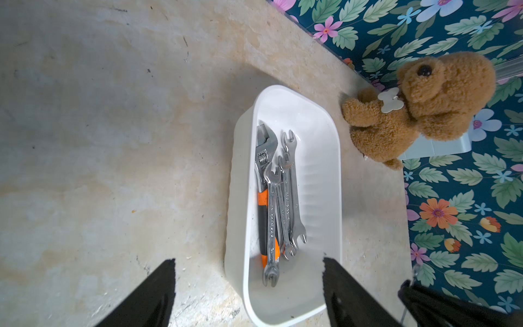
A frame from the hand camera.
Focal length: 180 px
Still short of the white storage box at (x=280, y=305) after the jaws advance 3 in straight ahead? no
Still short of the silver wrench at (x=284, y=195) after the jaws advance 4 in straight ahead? yes
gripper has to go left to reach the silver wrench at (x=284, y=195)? no
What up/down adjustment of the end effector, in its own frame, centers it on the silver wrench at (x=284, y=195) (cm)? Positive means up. -7.8
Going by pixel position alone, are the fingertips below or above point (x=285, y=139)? below
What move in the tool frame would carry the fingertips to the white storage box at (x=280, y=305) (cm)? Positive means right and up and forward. (+2.9, -14.3, +5.5)
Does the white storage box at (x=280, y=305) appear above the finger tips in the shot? no
